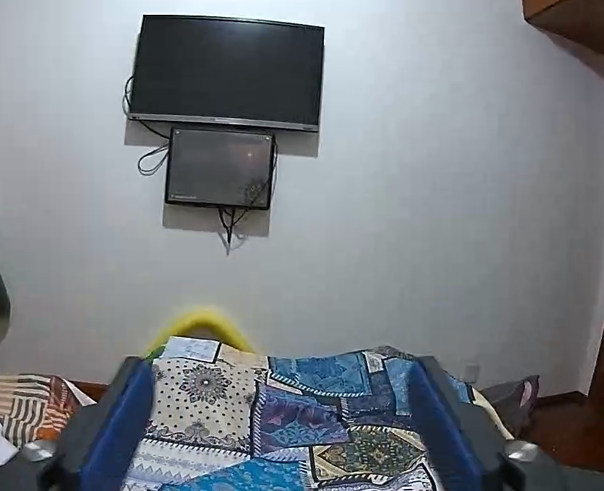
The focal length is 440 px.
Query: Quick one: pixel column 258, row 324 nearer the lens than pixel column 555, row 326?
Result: Yes
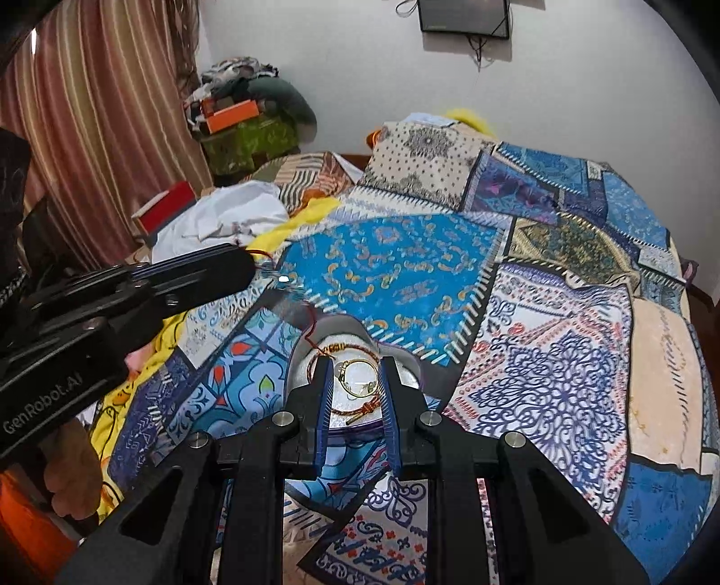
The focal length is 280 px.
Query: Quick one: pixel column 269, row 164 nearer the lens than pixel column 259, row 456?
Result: No
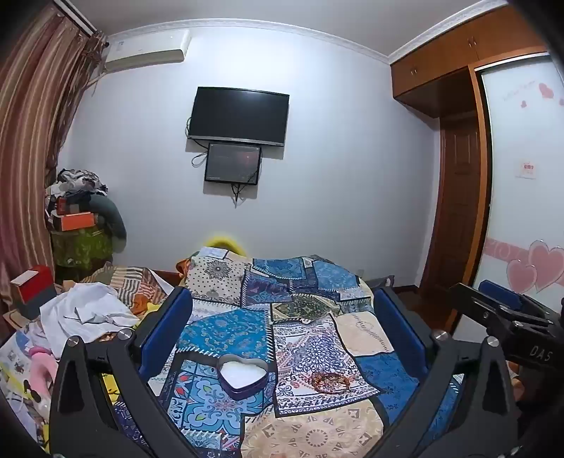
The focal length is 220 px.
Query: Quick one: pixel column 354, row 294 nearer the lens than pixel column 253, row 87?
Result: Yes
